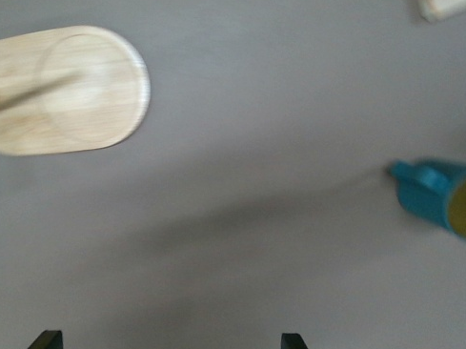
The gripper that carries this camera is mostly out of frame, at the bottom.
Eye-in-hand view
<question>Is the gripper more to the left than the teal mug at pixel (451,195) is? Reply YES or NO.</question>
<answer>YES.</answer>
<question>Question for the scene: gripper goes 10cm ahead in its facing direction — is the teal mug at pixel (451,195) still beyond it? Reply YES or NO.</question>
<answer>YES.</answer>
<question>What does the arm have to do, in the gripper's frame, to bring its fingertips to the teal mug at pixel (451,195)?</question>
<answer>Right 27.5cm; up 4.8cm; forward 22.3cm.</answer>
